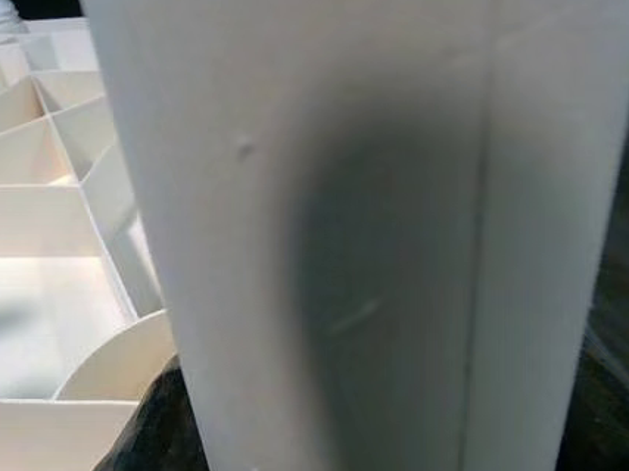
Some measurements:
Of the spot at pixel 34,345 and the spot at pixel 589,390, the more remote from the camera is the spot at pixel 34,345.
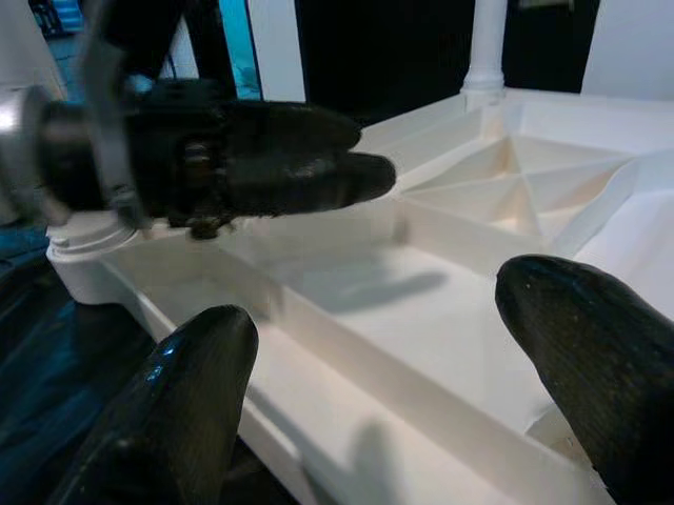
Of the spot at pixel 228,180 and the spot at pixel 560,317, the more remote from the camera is the spot at pixel 228,180.
